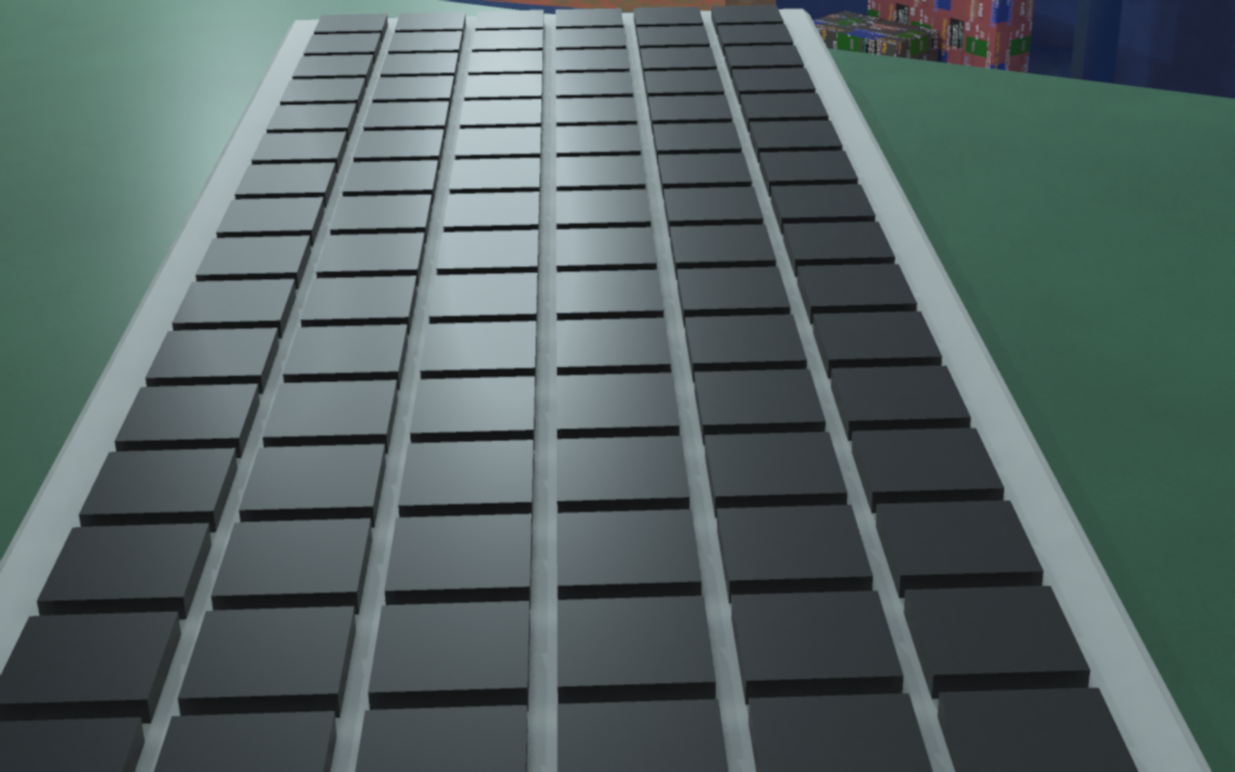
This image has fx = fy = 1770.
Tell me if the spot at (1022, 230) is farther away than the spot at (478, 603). Yes
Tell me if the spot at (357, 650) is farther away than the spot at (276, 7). No
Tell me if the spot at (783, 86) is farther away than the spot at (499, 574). Yes
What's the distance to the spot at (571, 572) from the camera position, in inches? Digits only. 7.8
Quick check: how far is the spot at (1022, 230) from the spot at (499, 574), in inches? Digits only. 6.9
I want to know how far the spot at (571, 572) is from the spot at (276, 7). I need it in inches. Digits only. 13.8
